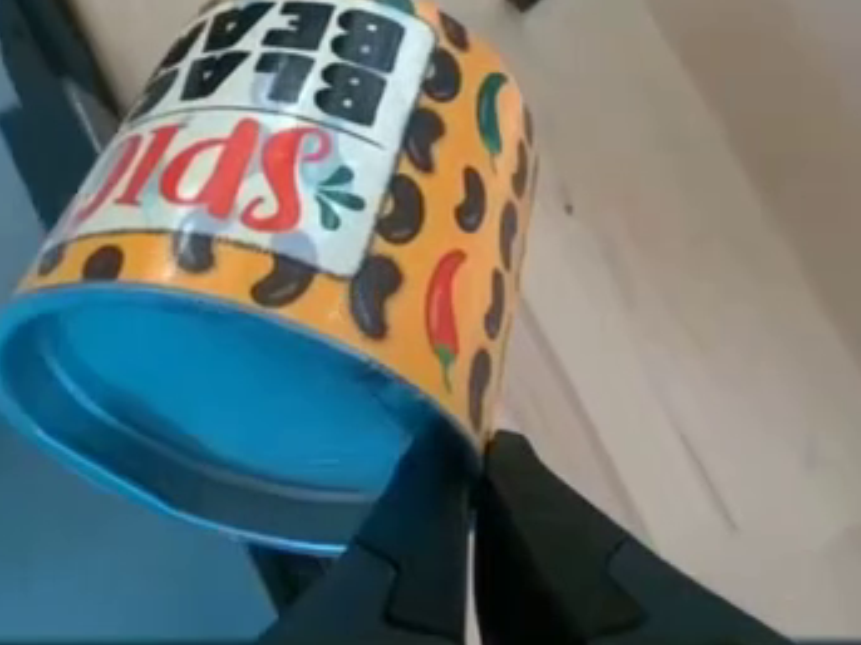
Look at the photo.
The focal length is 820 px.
### depth of the can at column 345, row 287
1. 60 mm 2. 87 mm
2

### To pick up the can at column 345, row 287, how wide is it across?
1. 112 mm 2. 412 mm 3. 215 mm 4. 58 mm
4

### Need the can at column 345, row 287's length.
1. 40 mm 2. 85 mm
2

